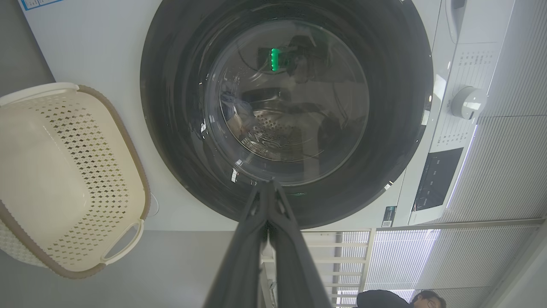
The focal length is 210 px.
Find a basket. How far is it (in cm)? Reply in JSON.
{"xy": [74, 191], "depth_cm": 44.9}
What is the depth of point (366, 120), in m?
0.372
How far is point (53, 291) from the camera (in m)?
0.387
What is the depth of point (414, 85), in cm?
30.8
